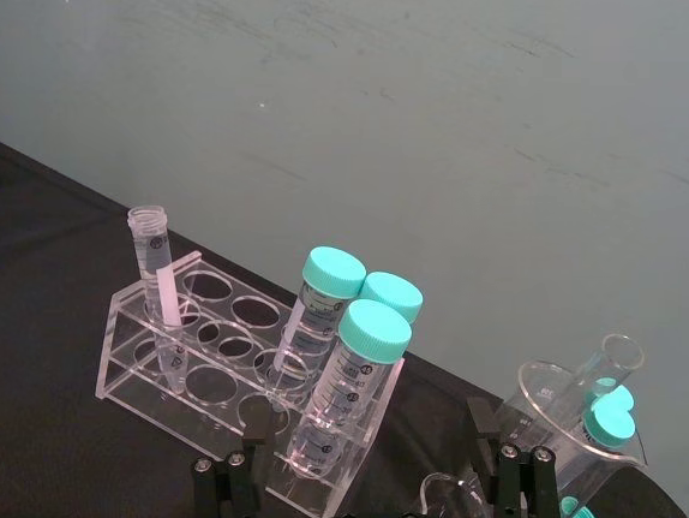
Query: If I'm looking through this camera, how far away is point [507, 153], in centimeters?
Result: 68.7 cm.
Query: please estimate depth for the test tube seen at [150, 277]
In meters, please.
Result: It's about 0.248 m away.
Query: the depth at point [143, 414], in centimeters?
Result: 28.3 cm or so.
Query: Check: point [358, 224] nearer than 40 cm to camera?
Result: no
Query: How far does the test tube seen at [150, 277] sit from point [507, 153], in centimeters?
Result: Somewhere around 57.9 cm.
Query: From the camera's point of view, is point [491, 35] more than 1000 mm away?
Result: no
